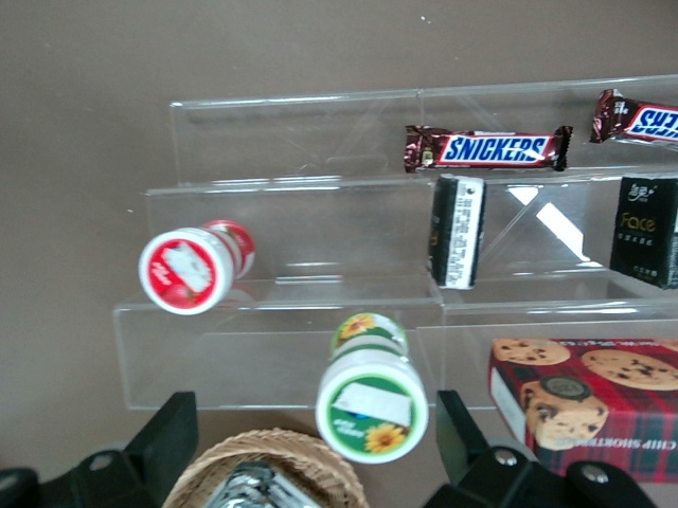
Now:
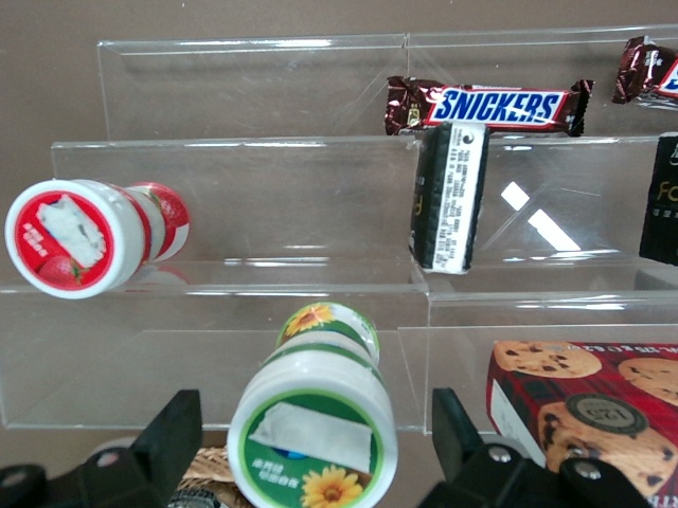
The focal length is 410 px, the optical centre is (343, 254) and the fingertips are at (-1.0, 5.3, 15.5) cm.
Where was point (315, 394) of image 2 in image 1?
[373, 377]
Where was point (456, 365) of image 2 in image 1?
[465, 356]
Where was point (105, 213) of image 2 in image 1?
[211, 253]
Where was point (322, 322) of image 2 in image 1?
[367, 328]
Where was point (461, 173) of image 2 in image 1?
[466, 215]
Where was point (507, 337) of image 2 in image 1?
[503, 334]
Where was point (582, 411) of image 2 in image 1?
[549, 386]
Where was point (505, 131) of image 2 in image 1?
[503, 168]
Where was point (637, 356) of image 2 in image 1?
[597, 348]
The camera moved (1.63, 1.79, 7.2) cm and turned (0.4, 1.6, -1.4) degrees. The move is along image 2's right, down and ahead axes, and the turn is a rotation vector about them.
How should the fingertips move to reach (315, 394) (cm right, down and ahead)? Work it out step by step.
Match in image 1: (373, 377)
Lens distortion: small
Without the rotation = (373, 377) rotated by (-0.4, -1.6, 1.4) degrees = (359, 380)
Shift in x = 359 - 315 = 44 px
Pixels from centre = 359 - 343 = 16 px
Depth = (focal length · move right - pixels from centre · move ahead) / shift = (410 · 1.63 - 16 · 7.2) / 44 = (668.3 - 115.2) / 44 = 553.1 / 44 = 12.6 cm
Right of the camera = (x - centre x) · depth / focal length = (315 - 343) · 12.6 / 410 = -0.9 cm
Down from the camera = (y - centre y) · depth / focal length = (394 - 254) · 12.6 / 410 = 4.3 cm
From the fingertips = (right, down, depth) - fingertips = (-0.9, 4.3, 12.6) - (-1.0, 5.3, 15.5) = (0.1, -1.0, -2.9) cm
Would the fingertips close on that exact spot? maybe
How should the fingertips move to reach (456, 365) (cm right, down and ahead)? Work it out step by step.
Match in image 1: (465, 356)
Lens distortion: small
Without the rotation = (465, 356) rotated by (-0.4, -1.6, 1.4) degrees = (450, 361)
Shift in x = 450 - 456 = -6 px, too small to triangulate
Depth ≈ 21.1 cm
Right of the camera = (x - centre x) · depth / focal length = (456 - 343) · 21.1 / 410 = 5.8 cm
Down from the camera = (y - centre y) · depth / focal length = (365 - 254) · 21.1 / 410 = 5.7 cm
From the fingertips = (right, down, depth) - fingertips = (5.8, 5.7, 21.1) - (-1.0, 5.3, 15.5) = (6.8, 0.4, 5.6) cm
Would the fingertips close on that exact spot? no
